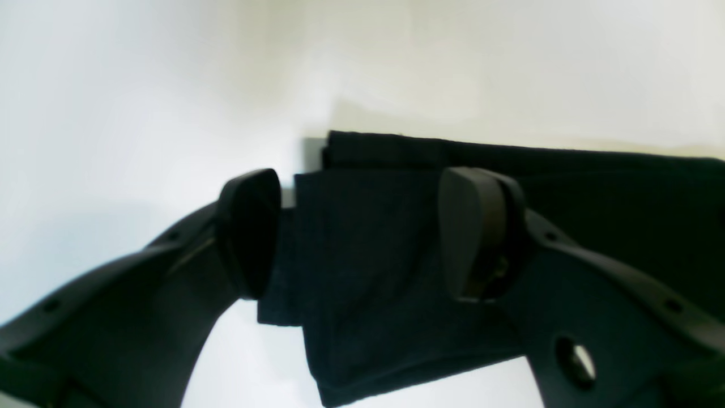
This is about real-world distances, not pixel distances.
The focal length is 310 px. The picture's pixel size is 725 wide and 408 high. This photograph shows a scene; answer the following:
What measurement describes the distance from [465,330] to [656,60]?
0.797 feet

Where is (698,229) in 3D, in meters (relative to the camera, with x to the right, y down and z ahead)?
(0.192, 0.013, 0.175)

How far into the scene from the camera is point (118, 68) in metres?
0.158

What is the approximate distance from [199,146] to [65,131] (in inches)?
2.52

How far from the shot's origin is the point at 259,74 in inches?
6.73

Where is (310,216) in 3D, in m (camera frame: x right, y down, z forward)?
(-0.029, 0.005, 0.155)

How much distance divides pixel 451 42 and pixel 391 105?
0.059 m

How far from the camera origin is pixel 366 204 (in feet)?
0.505

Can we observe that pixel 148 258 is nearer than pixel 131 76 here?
Yes

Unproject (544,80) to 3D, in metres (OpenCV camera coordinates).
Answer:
(0.116, -0.084, 0.203)

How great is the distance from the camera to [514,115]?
19.7cm

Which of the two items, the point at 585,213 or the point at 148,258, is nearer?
the point at 148,258

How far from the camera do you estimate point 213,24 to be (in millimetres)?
168

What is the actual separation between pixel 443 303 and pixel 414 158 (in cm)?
8.3

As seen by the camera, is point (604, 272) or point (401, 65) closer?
point (604, 272)

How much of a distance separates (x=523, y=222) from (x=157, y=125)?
0.177 meters

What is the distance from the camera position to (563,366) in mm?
69

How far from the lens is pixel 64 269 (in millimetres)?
148

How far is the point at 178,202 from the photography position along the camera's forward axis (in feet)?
0.523

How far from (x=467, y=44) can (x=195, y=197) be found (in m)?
0.185

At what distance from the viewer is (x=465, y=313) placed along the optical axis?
0.173 m
